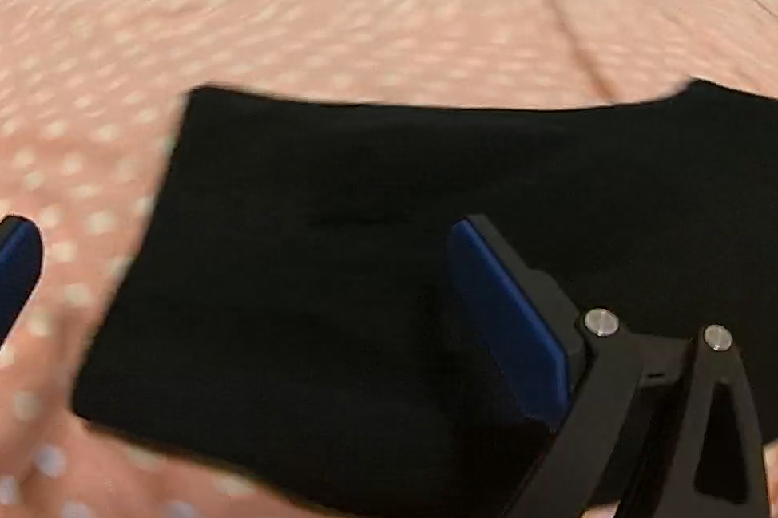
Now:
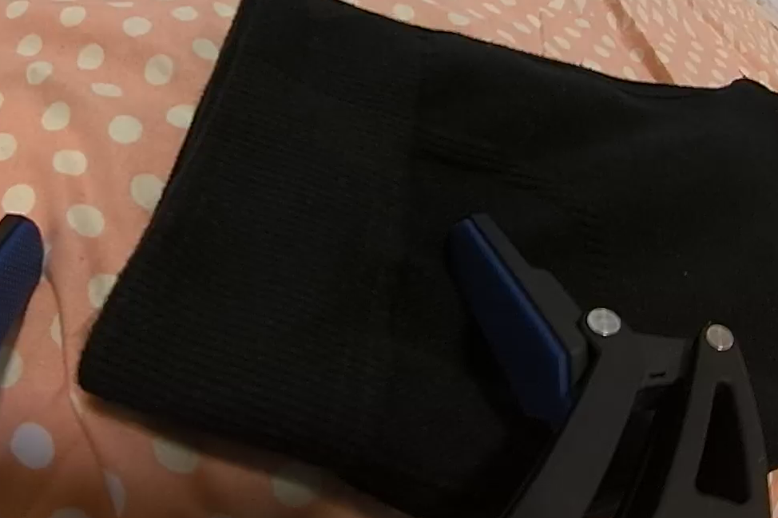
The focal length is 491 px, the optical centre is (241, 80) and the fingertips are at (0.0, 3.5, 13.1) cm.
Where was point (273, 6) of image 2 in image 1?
[200, 115]
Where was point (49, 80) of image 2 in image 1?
[41, 186]
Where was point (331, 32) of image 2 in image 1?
[260, 123]
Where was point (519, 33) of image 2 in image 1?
[454, 80]
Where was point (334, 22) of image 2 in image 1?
[261, 115]
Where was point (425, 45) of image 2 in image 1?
[343, 121]
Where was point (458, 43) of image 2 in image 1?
[373, 113]
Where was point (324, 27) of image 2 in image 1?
[253, 120]
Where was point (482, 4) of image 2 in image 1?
[420, 56]
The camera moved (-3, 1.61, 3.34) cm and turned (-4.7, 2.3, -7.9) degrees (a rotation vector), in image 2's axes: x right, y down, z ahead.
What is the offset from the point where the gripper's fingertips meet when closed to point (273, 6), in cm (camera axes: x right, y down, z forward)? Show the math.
Same point in image 1: (200, 115)
Lens distortion: small
Without the rotation = (200, 115) rotated by (4.7, -2.3, 7.9) degrees = (179, 68)
Shift in x = 179 − 273 = -94 px
Pixels from centre = 179 − 241 = -62 px
Depth = (focal length × move right − pixels from centre × move ahead) ÷ shift = (491 × (-3) − (-62) × 3.34) ÷ (-94) = (-1473 − (-207.08)) ÷ (-94) = -1265.92 ÷ (-94) = 13.5 cm
Right of the camera = (x − centre x) × depth ÷ focal length = (273 − 241) × 13.5 ÷ 491 = 0.9 cm
Down from the camera = (y − centre y) × depth ÷ focal length = (6 − 80) × 13.5 ÷ 491 = -2.0 cm
Offset = (right, down, depth) − fingertips = (0.9, -2.0, 13.5) − (0.0, 3.5, 13.1) = (0.9, -5.5, 0.4) cm
Is that point where the fingertips would close? no
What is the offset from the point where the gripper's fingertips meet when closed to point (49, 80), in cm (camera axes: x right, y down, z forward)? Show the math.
Same point in image 1: (41, 186)
Lens distortion: too large to triangulate
Estimated depth ≈ 14.7 cm
Right of the camera ≈ -6.1 cm
Down from the camera ≈ 0.0 cm
Offset = (right, down, depth) − fingertips = (-6.1, 0.0, 14.7) − (0.0, 3.5, 13.1) = (-6.1, -3.5, 1.6) cm
Is that point where the fingertips would close? no
